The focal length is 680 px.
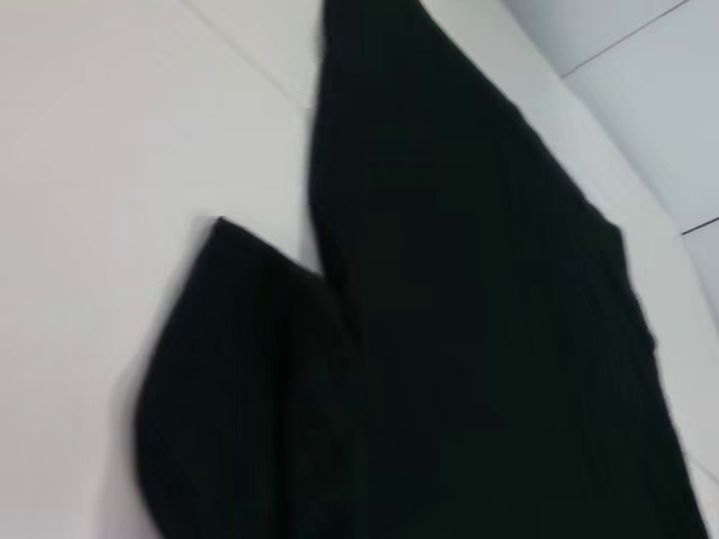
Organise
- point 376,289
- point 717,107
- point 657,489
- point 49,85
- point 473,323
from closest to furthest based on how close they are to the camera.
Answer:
1. point 49,85
2. point 376,289
3. point 473,323
4. point 657,489
5. point 717,107

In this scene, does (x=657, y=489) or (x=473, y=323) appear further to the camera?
(x=657, y=489)

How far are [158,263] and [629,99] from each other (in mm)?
991

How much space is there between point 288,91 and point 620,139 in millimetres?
873

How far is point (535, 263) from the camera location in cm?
59.5

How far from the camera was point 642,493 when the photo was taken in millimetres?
554

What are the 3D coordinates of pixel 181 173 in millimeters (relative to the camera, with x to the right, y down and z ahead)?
(-76, -45, 305)

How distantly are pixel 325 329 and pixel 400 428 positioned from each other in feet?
0.214

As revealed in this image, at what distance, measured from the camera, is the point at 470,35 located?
0.752 meters

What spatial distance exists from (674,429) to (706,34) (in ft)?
2.036

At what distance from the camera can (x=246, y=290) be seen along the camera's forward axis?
0.303 m

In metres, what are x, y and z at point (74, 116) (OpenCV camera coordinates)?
(-0.109, -0.062, 0.272)

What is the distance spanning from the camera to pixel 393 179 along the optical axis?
1.493 ft

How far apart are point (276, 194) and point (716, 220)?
1080 millimetres

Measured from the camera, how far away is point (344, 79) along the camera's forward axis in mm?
464

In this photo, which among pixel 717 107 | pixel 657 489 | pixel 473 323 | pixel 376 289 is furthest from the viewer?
pixel 717 107

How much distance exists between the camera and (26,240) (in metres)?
0.232

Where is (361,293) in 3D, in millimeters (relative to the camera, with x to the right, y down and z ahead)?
(5, 11, 368)

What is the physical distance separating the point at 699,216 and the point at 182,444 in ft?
3.883

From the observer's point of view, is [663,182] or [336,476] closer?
[336,476]

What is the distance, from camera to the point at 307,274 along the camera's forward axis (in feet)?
1.102

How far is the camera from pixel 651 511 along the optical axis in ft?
1.808

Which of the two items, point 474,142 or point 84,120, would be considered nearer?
point 84,120
